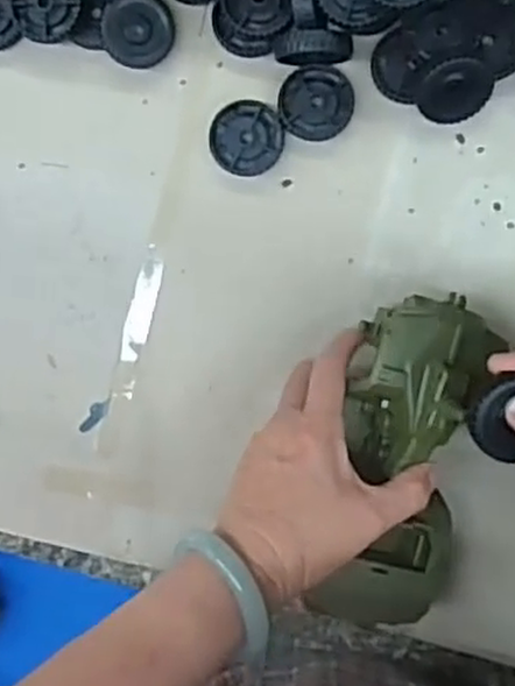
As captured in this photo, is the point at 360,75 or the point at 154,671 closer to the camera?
the point at 154,671

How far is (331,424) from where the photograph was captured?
45.8 centimetres

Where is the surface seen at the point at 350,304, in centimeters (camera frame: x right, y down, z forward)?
(5.6, -2.4, 52.1)

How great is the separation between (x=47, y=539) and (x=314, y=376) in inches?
8.22

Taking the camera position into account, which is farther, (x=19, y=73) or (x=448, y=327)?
(x=19, y=73)

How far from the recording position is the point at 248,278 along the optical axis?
0.528 meters

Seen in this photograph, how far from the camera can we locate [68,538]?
0.549m

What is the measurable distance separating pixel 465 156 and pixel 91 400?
0.273 m

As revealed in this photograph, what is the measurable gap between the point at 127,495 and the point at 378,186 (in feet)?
0.805

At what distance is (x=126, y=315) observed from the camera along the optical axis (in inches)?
21.19

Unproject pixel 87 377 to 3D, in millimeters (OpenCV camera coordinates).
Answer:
(-107, 22, 543)

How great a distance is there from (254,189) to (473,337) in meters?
0.158

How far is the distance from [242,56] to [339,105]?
66 mm

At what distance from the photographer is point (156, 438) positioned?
54.1cm

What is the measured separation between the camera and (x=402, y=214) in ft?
1.689

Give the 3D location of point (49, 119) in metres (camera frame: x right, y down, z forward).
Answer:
(-0.130, -0.140, 0.530)

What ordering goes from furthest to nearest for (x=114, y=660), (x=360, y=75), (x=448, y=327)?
(x=360, y=75), (x=448, y=327), (x=114, y=660)

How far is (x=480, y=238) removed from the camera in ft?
1.685

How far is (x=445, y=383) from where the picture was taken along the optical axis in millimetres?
449

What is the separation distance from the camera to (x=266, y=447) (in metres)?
0.458

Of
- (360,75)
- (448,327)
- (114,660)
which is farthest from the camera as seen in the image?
(360,75)

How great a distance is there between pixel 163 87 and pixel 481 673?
1.336ft
